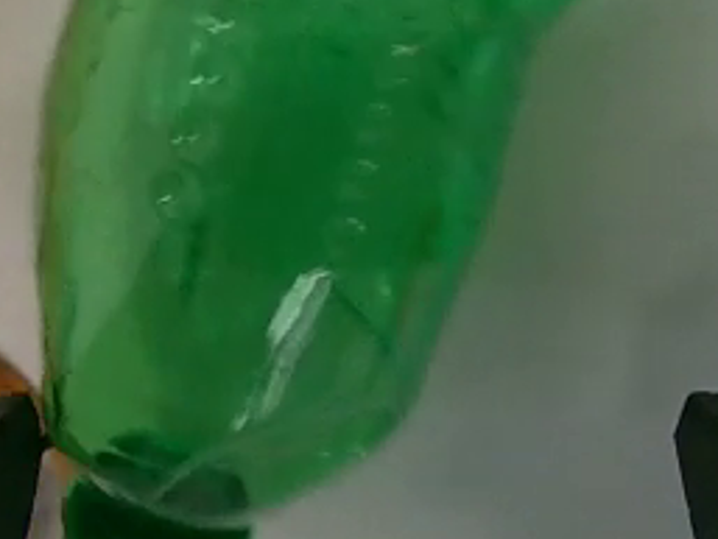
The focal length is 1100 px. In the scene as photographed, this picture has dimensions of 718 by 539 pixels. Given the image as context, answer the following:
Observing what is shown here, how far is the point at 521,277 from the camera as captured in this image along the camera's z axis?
17.5 cm

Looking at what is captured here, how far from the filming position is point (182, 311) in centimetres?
13.9

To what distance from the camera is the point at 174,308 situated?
13.9 cm

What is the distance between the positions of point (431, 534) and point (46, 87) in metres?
0.11

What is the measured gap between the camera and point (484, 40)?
0.13 m

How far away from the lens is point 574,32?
155 mm

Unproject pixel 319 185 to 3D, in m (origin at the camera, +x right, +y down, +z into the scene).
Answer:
(-0.005, -0.010, 0.133)

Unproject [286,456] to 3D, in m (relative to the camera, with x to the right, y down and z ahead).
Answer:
(-0.010, 0.026, 0.151)

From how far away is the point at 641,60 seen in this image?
0.15m

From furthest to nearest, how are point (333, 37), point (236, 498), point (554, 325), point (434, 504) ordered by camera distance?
point (434, 504)
point (554, 325)
point (236, 498)
point (333, 37)

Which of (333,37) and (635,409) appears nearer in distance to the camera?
(333,37)

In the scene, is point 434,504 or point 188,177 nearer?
point 188,177

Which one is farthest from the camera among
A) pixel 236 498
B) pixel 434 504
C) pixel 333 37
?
pixel 434 504

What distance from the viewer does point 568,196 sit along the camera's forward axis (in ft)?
0.55

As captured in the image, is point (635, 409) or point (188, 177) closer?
point (188, 177)

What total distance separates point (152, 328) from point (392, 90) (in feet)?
0.14

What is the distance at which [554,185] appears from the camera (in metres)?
0.17

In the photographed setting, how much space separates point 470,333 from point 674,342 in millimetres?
33

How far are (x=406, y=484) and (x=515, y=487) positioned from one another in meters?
0.02

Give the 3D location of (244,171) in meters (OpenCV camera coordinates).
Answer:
(-0.014, -0.012, 0.132)

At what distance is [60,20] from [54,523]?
0.12 metres

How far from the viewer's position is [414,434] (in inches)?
7.74
